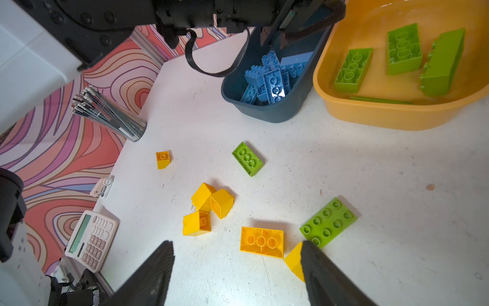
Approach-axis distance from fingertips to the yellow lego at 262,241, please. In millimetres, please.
100 millimetres
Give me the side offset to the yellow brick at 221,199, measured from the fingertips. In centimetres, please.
left 2.0 centimetres
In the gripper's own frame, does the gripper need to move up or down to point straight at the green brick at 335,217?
down
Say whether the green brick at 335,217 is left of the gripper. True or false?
false
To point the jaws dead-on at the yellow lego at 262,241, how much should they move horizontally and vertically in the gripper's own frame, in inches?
right 1.6 inches / down 4.9 inches
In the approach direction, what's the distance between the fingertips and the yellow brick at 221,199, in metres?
0.169 metres
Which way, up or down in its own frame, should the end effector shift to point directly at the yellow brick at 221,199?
down
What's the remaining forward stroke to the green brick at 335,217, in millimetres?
95 millimetres
